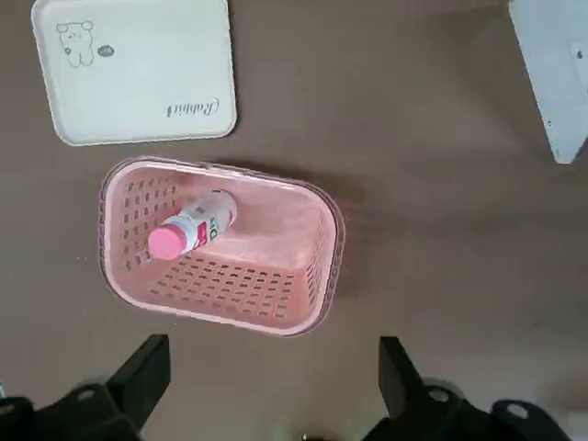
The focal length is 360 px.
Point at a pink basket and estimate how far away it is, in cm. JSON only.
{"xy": [266, 276], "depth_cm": 58.2}
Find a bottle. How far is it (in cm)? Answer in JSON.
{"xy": [205, 218], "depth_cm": 45.5}
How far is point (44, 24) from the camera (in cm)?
54.8
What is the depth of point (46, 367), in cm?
71.4
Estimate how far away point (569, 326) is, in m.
0.59
